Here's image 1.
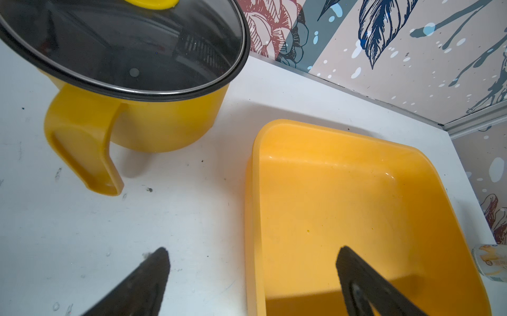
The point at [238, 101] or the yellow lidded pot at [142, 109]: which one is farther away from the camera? the point at [238, 101]
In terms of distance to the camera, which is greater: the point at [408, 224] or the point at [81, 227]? the point at [408, 224]
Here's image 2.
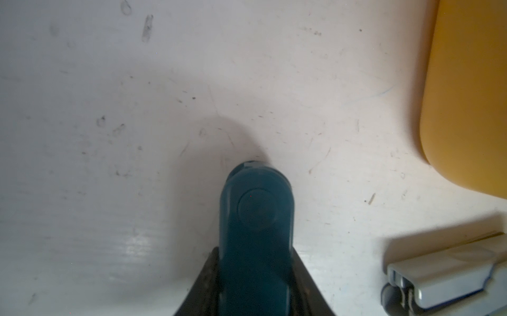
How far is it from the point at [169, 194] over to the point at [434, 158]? approximately 6 inches
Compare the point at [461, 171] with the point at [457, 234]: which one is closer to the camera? the point at [461, 171]
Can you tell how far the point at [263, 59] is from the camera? approximately 4 inches
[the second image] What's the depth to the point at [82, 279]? approximately 3 inches
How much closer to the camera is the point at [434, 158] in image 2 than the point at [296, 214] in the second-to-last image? 6 inches
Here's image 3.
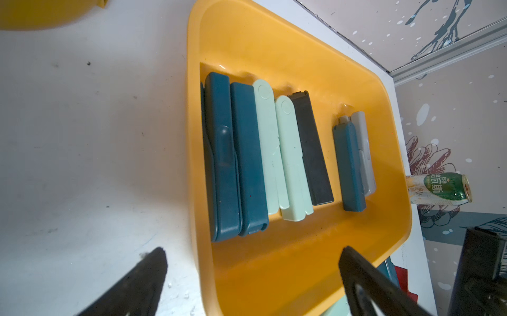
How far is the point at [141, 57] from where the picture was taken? approximately 6 inches
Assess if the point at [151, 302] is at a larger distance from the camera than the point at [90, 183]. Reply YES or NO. NO
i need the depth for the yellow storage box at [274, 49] approximately 8 inches
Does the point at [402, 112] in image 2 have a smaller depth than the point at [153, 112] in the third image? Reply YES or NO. YES
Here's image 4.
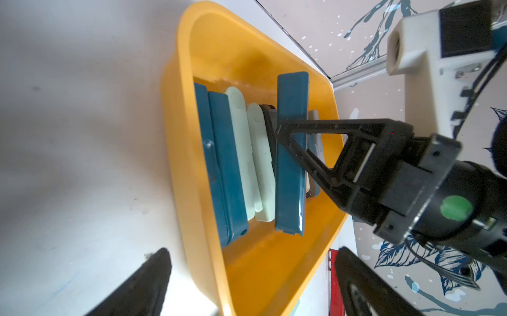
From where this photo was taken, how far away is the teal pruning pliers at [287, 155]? approximately 6 inches
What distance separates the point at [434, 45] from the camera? approximately 5 inches
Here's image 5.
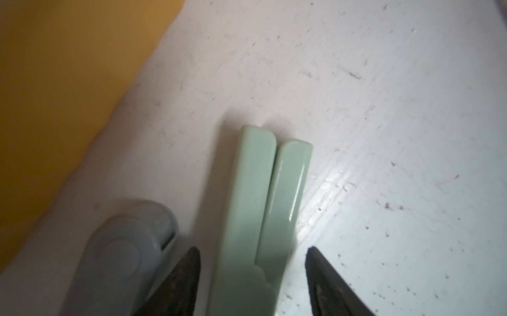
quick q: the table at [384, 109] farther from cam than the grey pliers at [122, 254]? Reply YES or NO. YES
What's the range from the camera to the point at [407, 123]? approximately 5 inches
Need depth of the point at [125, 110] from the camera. approximately 4 inches
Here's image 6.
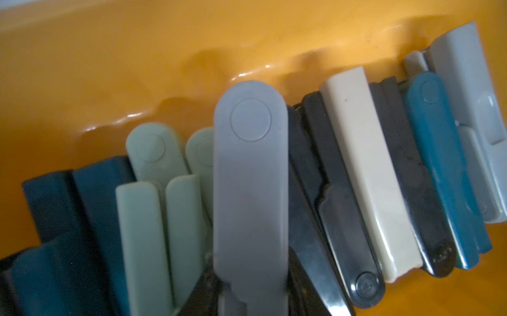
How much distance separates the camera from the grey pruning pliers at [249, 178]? approximately 3 inches
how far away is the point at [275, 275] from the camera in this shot approximately 3 inches
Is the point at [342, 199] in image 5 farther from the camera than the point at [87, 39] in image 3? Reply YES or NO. NO
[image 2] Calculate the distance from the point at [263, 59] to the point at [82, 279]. approximately 5 inches
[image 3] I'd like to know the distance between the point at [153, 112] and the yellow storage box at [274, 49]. approximately 6 inches
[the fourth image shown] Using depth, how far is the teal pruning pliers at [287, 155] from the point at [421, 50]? approximately 4 inches
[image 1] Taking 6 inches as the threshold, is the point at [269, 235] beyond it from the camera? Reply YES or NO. YES
